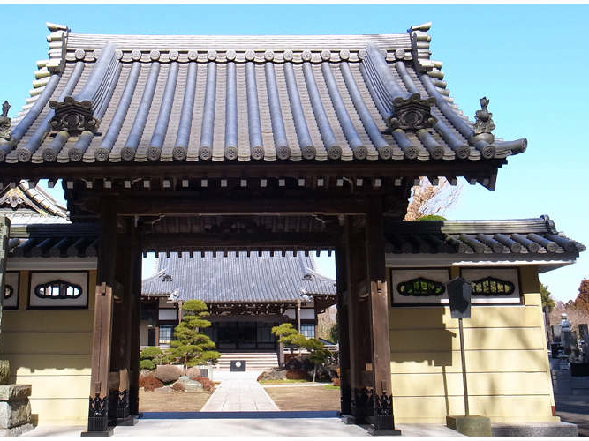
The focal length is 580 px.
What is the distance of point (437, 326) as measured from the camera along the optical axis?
8993 mm

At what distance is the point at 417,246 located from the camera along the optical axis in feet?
29.1

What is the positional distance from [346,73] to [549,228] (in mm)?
4193

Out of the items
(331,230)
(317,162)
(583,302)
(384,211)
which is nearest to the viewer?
(317,162)

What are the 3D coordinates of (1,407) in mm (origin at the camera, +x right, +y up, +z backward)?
(-3776, -2411, -7124)

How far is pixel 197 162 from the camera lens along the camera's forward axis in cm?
633

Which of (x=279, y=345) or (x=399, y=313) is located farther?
(x=279, y=345)

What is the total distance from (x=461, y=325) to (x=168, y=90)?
565 centimetres

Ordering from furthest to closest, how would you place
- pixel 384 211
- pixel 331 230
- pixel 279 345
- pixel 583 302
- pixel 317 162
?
pixel 583 302
pixel 279 345
pixel 331 230
pixel 384 211
pixel 317 162

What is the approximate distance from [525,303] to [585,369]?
15.1 m

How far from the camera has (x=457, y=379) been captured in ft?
29.2

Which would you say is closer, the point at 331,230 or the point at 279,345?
the point at 331,230

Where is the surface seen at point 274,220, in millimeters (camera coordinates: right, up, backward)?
(-355, -6, -9929)

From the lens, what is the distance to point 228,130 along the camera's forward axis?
24.0ft

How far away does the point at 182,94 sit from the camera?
30.0ft

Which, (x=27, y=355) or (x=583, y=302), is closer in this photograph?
(x=27, y=355)

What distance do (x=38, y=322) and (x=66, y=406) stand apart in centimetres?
134

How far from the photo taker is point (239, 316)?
3745 centimetres

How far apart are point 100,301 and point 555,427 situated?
659 centimetres

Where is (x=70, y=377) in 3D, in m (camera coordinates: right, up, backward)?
(-3.38, -2.36, -8.41)

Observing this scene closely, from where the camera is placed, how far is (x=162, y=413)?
977 cm

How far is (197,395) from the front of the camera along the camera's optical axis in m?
19.9

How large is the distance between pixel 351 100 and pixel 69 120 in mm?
4281
